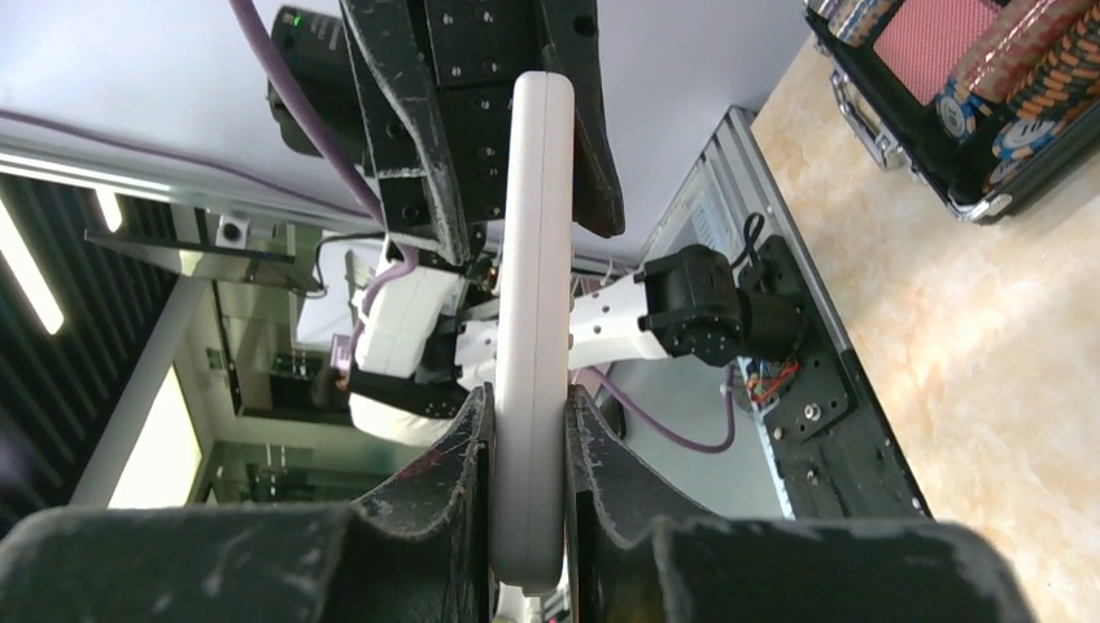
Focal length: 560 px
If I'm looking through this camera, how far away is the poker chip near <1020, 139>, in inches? 12.6 inches.
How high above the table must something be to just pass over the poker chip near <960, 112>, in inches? 1.7 inches.
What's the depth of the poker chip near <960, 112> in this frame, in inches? 14.0 inches.
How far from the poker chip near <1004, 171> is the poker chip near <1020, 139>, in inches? 0.7 inches.
